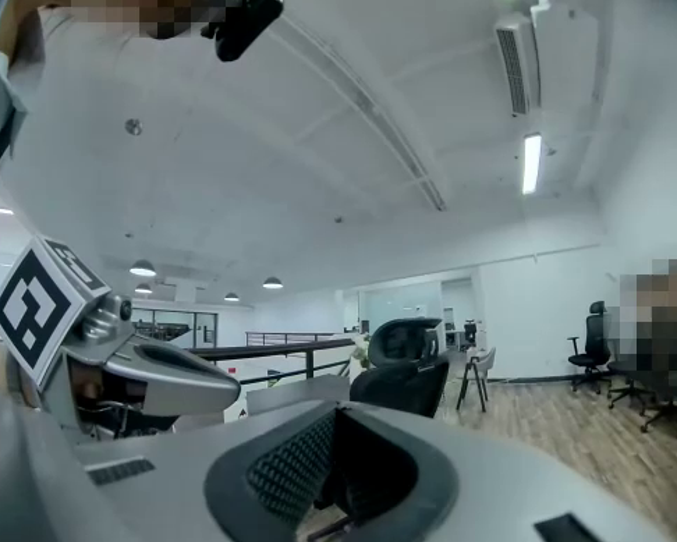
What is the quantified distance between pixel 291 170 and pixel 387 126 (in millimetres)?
1559

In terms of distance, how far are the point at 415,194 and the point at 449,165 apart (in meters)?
0.90

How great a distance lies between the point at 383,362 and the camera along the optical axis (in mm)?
618

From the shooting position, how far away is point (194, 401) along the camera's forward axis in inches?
4.29

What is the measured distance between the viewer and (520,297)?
2825 millimetres

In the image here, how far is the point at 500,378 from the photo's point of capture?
2.76m

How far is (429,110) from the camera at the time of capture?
206.6 centimetres

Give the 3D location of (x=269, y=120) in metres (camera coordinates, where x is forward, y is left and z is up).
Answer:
(2.270, 0.828, 1.865)

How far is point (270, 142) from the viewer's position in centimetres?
249.0

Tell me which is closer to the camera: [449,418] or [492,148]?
[449,418]

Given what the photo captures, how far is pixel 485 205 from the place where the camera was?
3.37 m

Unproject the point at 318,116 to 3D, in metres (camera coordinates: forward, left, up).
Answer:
(2.262, 0.234, 1.862)

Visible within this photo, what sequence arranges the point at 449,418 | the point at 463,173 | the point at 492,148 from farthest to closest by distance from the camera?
the point at 463,173 → the point at 492,148 → the point at 449,418

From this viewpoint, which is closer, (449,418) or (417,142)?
(449,418)

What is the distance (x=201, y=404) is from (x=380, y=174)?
3673 mm

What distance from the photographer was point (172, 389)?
0.317ft

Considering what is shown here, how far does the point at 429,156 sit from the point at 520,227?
200.9cm

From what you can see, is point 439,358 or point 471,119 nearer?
point 439,358

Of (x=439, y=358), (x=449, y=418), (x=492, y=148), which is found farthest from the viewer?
(x=492, y=148)

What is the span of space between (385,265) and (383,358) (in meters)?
4.01

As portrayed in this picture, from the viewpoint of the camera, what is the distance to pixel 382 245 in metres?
4.62

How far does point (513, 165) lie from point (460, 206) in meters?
1.25

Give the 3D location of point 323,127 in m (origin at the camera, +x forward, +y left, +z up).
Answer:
(2.429, 0.178, 1.818)
